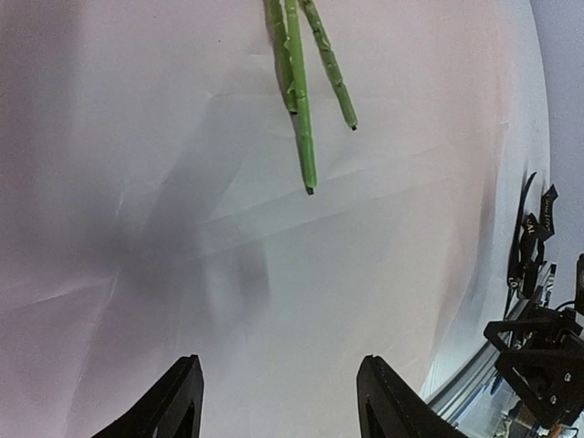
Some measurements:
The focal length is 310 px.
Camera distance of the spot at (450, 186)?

About 213 mm.

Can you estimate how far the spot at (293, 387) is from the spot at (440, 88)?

My estimate is 220 mm.

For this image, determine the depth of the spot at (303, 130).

It's about 132 mm away.

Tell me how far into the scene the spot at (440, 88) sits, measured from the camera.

Somewhere near 195 mm.

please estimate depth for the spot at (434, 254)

Roughly 211 mm from the viewpoint.

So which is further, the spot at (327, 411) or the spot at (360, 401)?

The farther one is the spot at (327, 411).

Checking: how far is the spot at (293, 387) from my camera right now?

The camera is 152 mm from the spot at (293, 387).

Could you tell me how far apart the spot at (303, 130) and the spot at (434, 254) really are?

It's about 146 mm.

